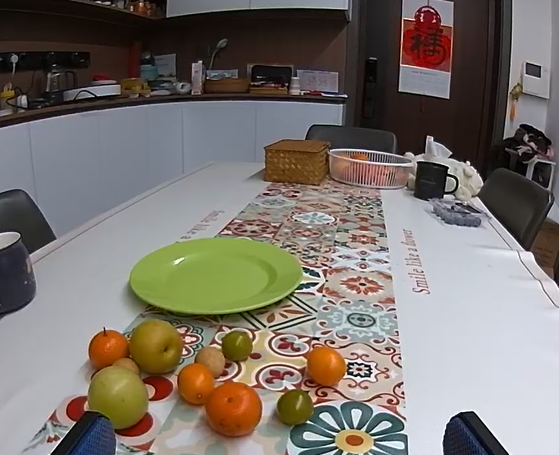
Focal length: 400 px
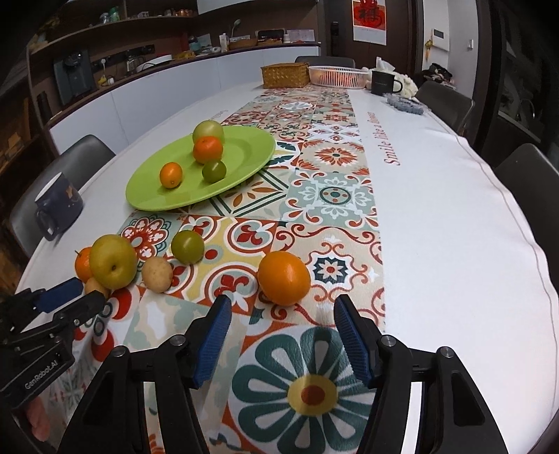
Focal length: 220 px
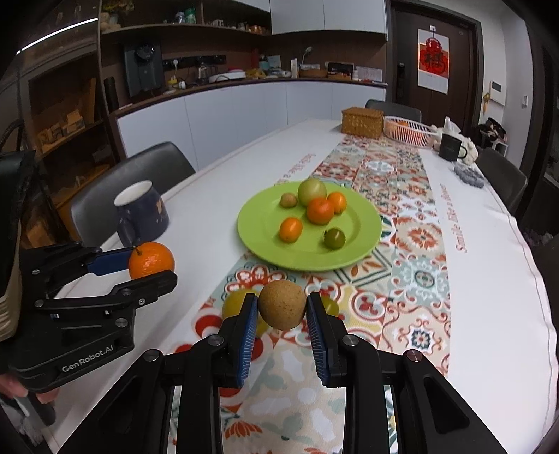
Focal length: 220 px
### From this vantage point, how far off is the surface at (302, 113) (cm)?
Its depth is about 184.7 cm.

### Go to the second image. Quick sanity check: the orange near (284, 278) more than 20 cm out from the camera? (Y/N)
N

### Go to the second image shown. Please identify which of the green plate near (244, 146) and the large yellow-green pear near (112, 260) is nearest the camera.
the large yellow-green pear

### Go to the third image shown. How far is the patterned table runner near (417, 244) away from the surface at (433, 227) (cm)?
Just about 7.4 cm.

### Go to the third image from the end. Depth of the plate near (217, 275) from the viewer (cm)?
Close to 52.7 cm.

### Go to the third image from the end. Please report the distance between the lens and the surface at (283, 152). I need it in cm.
108.5 cm or so.

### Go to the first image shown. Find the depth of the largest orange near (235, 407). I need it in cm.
Around 26.3 cm.

